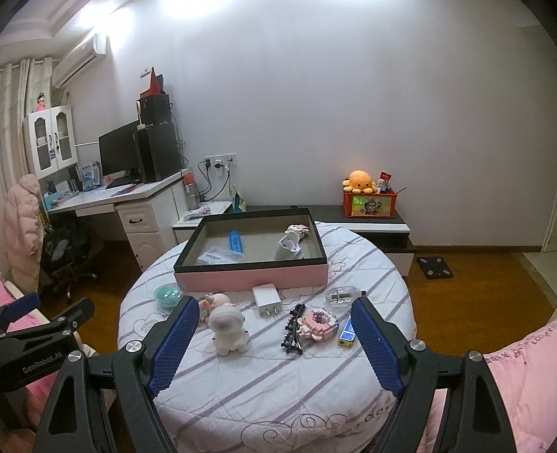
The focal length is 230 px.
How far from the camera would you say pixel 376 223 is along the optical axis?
128.6 cm

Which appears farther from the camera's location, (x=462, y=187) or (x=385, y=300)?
(x=462, y=187)

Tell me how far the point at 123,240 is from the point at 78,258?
0.698 metres

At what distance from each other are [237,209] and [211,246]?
88.1cm

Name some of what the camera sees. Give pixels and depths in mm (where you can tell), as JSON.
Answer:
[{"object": "pink doll", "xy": [213, 305]}, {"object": "round table", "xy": [241, 401], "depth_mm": 212}, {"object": "blue lighter", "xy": [347, 333]}, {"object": "clear case", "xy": [341, 295]}, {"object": "black comb", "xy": [292, 329], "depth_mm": 308}, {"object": "white charger", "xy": [267, 300], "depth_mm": 353}]

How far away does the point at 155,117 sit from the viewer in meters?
1.186

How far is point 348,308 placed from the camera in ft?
1.110

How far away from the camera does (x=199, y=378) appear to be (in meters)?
0.240

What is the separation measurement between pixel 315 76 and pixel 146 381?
157.2 cm

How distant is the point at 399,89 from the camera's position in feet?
3.819

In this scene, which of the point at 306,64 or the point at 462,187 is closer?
the point at 306,64

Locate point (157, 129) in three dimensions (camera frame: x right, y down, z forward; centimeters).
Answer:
(-76.7, -63.4, 123.0)

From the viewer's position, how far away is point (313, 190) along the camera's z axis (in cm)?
155.6

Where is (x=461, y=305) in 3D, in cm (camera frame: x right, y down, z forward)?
(120.4, 48.8, 107.3)

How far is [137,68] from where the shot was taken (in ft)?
4.131

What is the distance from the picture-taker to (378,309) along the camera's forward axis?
0.330m

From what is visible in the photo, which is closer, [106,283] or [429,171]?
[429,171]

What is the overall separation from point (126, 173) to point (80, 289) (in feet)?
3.707
